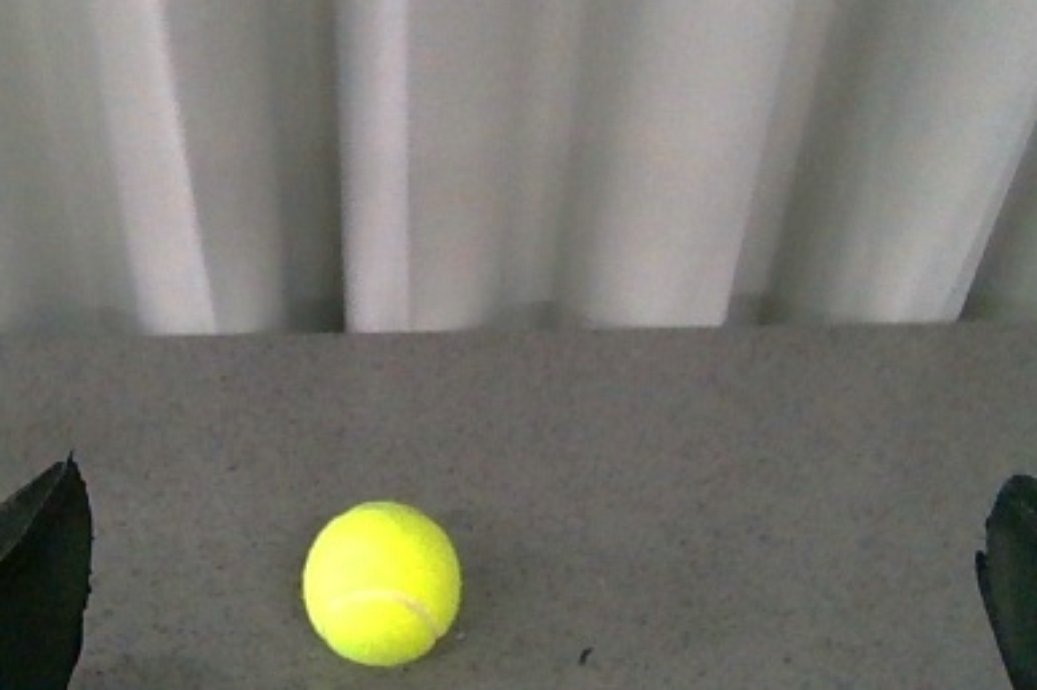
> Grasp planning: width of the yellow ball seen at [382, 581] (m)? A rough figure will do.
roughly 0.06 metres
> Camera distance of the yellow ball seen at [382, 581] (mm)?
roughly 424 millimetres
